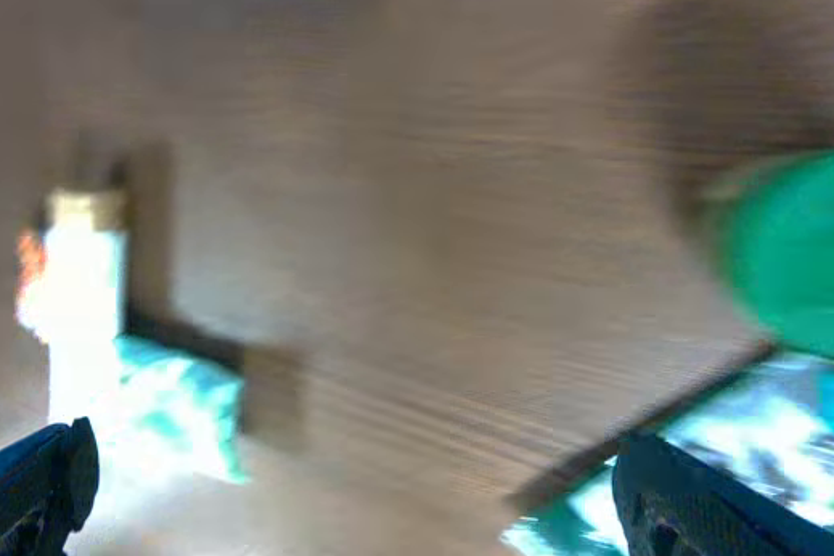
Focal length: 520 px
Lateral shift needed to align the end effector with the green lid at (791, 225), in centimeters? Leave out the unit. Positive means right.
+14.0
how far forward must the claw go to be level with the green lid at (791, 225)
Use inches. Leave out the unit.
3.2
